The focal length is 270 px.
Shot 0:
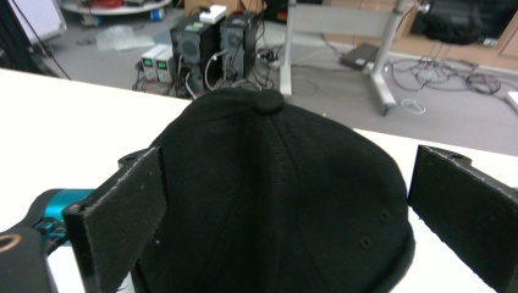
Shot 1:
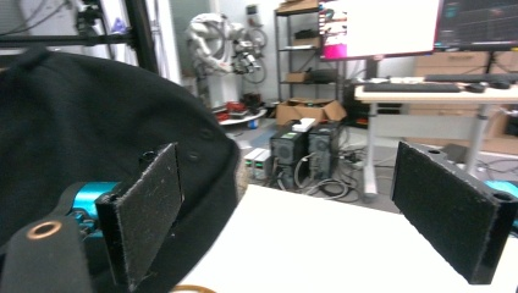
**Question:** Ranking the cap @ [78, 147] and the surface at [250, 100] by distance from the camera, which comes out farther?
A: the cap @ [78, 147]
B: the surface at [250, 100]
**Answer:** B

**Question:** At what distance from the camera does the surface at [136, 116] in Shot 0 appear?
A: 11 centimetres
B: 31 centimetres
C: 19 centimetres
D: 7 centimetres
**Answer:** B

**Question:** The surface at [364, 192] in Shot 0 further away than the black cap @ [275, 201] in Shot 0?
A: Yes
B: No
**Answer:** A

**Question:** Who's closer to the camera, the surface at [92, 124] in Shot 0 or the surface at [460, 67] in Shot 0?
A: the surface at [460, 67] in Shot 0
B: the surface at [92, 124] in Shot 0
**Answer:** B

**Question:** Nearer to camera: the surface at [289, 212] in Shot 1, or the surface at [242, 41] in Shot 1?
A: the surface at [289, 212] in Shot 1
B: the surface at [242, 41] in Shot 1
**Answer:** A

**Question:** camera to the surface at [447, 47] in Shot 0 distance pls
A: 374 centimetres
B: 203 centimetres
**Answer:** B

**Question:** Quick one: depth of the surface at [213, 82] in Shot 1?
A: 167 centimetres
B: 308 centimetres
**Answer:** B

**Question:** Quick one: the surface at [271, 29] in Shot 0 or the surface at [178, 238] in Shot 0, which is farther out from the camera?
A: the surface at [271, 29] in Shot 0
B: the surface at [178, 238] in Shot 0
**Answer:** A

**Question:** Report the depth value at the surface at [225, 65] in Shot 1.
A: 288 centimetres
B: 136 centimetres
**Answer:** A

